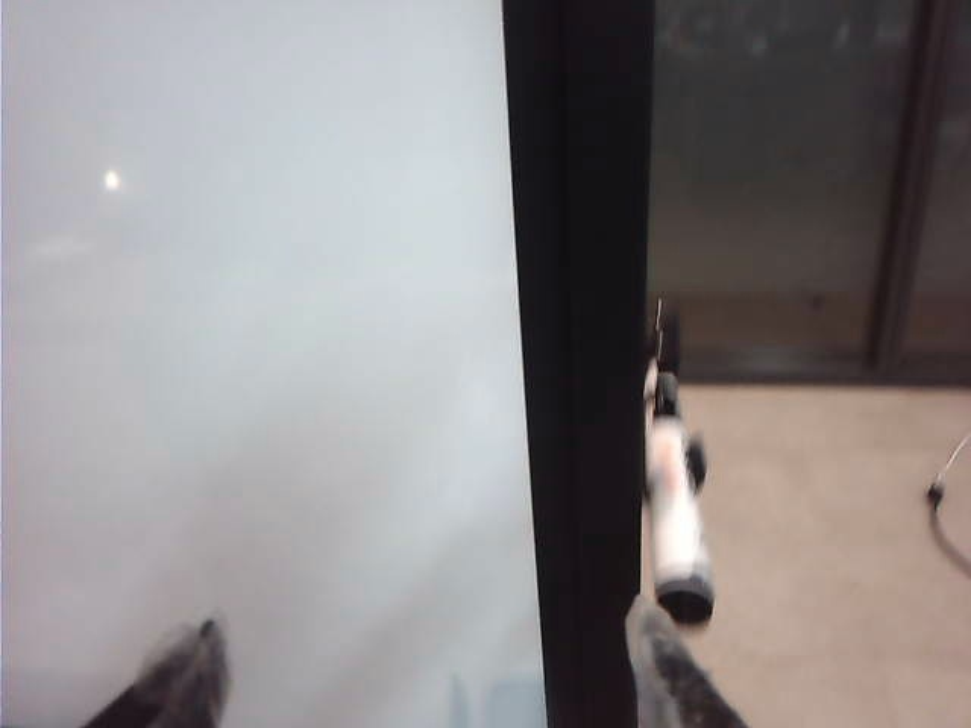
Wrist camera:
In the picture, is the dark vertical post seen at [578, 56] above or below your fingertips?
above

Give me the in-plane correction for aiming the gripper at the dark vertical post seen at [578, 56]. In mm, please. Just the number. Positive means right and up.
(+26, +59)

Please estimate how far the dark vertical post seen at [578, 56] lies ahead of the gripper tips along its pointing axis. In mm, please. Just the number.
108

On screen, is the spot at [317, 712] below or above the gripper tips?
below

